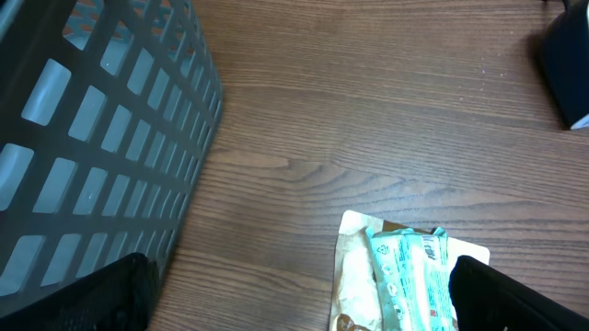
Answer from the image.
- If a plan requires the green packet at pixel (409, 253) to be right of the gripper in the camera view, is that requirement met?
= yes
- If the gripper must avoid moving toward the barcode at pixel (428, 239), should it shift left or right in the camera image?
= left
